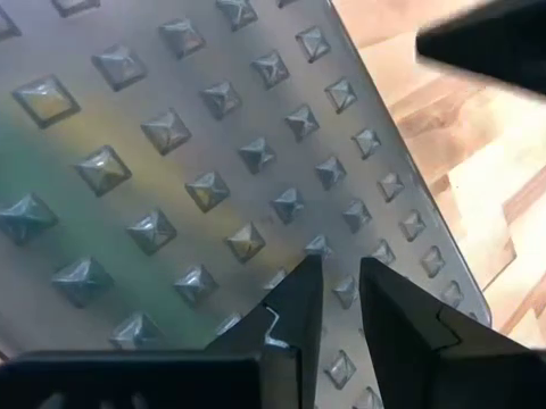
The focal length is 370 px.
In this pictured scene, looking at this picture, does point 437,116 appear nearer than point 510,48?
No

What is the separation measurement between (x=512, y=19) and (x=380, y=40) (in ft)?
0.208

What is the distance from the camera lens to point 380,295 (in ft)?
0.262

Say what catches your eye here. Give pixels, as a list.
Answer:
- studded grey lid (167, 170)

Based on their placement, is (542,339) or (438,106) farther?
(542,339)

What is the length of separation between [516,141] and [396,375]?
0.226 metres

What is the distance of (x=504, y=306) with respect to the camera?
0.226 meters

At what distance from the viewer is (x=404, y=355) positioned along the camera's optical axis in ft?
0.219

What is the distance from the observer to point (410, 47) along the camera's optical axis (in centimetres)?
19.1

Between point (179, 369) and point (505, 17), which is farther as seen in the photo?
point (505, 17)

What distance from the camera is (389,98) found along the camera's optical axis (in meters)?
0.184

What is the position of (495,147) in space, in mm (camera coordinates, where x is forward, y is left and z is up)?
(222, -142, 37)

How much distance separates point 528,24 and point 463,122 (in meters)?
0.084

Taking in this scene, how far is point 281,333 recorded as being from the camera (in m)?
0.062

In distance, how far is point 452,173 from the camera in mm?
204

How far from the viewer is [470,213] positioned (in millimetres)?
211

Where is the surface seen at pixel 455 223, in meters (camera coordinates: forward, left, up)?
(0.205, -0.106, -0.011)

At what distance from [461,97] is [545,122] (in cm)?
9.3
